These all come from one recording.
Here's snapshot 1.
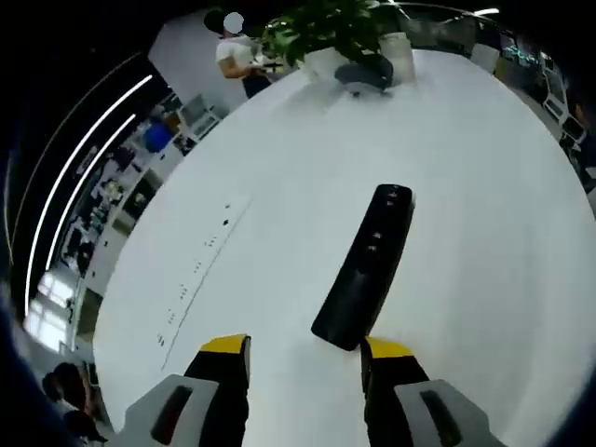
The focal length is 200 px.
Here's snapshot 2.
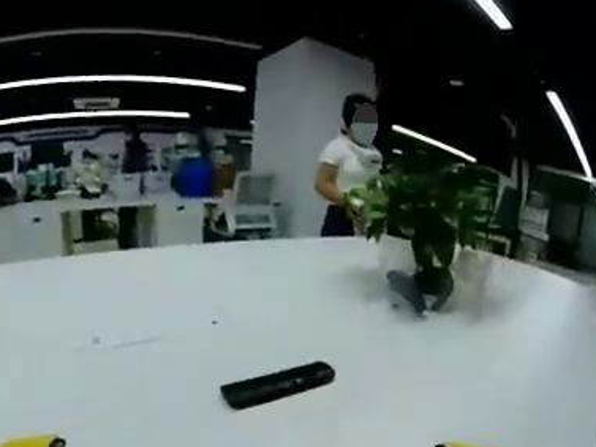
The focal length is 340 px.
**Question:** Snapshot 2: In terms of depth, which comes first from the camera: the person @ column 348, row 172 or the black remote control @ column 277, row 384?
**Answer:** the black remote control

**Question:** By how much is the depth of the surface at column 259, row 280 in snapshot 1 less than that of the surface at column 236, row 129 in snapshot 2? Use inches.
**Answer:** 181.4 inches

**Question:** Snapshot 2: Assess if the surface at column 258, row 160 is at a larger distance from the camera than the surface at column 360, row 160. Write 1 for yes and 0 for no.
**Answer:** 1

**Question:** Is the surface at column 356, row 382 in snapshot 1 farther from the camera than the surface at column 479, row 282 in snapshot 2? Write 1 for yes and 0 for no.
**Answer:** 0

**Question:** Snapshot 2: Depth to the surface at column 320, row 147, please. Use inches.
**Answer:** 113.5 inches

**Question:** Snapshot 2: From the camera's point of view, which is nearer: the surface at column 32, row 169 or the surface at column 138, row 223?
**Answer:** the surface at column 138, row 223

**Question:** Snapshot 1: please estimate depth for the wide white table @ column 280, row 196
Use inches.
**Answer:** 10.3 inches

